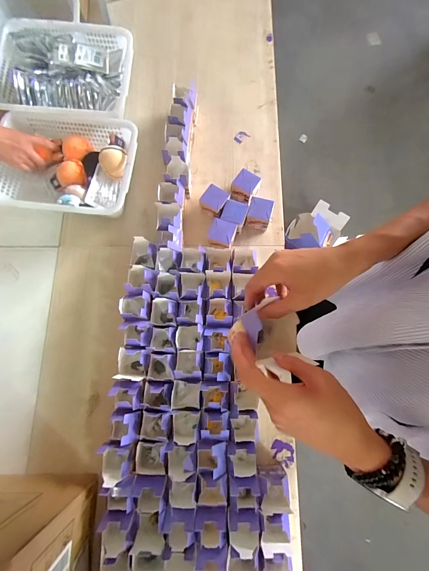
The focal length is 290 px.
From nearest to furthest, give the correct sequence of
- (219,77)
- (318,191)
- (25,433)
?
(25,433) → (219,77) → (318,191)

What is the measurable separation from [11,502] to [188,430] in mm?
333

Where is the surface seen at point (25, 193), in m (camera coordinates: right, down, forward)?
(-0.509, -0.249, 0.797)

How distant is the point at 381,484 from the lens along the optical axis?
10.00 inches

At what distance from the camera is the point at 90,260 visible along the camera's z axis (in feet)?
2.498

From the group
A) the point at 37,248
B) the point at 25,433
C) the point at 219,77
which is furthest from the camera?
the point at 219,77

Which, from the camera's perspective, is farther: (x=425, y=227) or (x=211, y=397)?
(x=211, y=397)

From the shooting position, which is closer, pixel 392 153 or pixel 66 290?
pixel 66 290

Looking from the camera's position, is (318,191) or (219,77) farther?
(318,191)

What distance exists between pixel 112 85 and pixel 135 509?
1.050 meters

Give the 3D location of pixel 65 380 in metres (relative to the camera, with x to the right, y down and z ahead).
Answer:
(-0.353, 0.227, 0.695)

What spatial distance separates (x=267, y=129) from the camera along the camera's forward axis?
34.03 inches

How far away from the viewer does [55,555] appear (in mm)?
472

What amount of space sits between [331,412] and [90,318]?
0.624 m

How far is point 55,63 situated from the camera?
0.792 m

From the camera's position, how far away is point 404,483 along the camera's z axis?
251mm

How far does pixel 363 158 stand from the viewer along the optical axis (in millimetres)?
1832

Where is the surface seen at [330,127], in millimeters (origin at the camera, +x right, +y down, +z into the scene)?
(745, -1008, 1809)

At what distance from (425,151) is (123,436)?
2.336 meters

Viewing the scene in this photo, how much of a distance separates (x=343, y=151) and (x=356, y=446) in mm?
2001

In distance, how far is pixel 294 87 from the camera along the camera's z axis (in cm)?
173.9

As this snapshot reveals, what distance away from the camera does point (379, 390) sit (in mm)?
356

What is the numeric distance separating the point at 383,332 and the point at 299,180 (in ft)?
5.425
